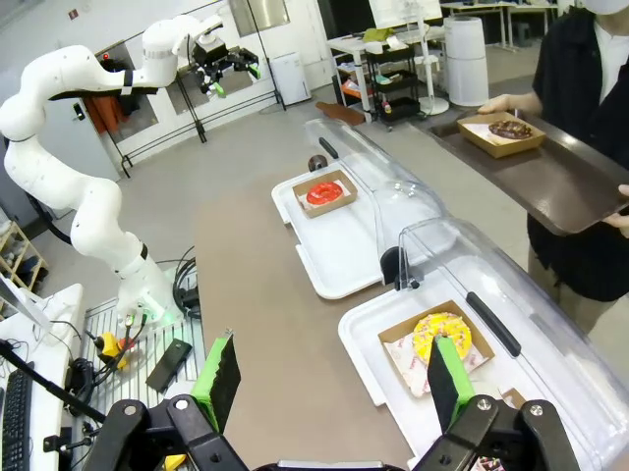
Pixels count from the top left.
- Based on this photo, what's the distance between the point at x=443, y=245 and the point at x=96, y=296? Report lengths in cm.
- 224.2cm
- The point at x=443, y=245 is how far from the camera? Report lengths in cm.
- 65.1cm
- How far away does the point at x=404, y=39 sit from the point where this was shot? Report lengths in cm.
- 267.1cm
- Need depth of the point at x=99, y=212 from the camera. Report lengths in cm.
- 73.5cm
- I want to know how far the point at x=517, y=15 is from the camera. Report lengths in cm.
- 383.0cm
